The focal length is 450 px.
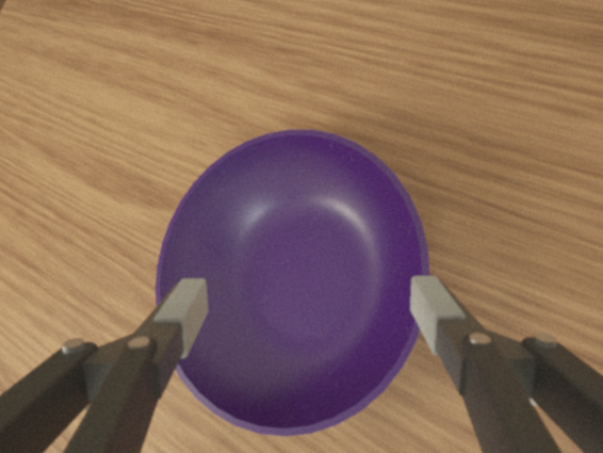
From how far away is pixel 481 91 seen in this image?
21.9cm

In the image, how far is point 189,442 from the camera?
0.809ft

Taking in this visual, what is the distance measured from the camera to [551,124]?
0.667 ft

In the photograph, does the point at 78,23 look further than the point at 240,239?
Yes

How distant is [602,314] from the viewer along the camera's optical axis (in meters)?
0.181

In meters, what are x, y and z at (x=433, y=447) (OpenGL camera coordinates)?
(0.057, -0.095, -0.197)

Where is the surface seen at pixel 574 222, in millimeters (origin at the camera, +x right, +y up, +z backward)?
(117, 2, -192)

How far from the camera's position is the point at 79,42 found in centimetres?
35.8

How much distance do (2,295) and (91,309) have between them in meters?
0.090

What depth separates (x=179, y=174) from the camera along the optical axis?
288 millimetres

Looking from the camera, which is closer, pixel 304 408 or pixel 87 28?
pixel 304 408

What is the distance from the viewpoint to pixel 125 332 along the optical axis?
28.0cm

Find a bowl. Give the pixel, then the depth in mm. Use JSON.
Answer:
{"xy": [296, 280], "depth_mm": 235}

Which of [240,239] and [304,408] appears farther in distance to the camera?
[240,239]

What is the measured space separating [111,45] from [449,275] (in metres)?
0.296

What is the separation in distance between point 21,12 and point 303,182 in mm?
341

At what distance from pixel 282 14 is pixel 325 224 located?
140 millimetres

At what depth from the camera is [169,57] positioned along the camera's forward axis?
0.313 metres
